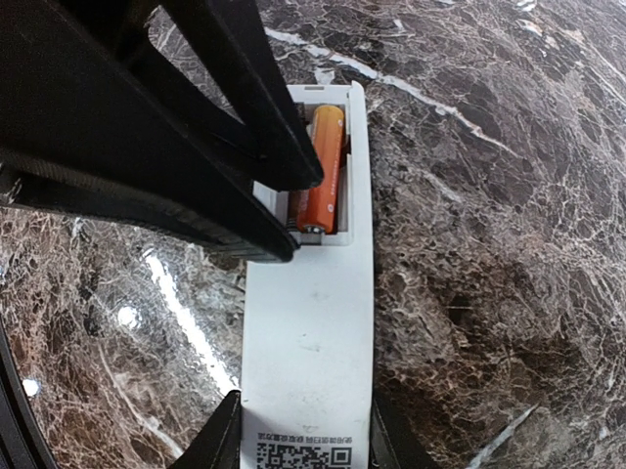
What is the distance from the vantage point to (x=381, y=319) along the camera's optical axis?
0.344 feet

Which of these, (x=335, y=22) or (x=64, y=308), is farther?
(x=335, y=22)

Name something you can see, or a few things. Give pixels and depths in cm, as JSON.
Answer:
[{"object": "remote", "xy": [308, 332], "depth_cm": 8.6}]

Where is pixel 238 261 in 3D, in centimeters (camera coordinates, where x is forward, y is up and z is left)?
(11.6, -0.9, 2.3)

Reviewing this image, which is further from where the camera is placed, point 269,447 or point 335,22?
point 335,22

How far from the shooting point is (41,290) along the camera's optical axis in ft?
0.408

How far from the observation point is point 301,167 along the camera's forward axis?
0.075 m

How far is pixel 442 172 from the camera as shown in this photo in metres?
0.117

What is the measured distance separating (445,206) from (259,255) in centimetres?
7.0

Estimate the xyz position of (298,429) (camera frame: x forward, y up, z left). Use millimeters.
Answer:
(78, -51, 1)

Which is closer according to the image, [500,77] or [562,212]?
[562,212]

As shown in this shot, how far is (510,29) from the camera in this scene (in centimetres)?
13.5

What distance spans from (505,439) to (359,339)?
0.228 ft

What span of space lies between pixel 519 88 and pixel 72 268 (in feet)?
0.722

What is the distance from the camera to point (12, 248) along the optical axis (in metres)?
0.134

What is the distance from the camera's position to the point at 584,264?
0.099m

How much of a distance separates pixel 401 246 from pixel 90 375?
132 millimetres

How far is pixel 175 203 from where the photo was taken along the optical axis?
0.162ft
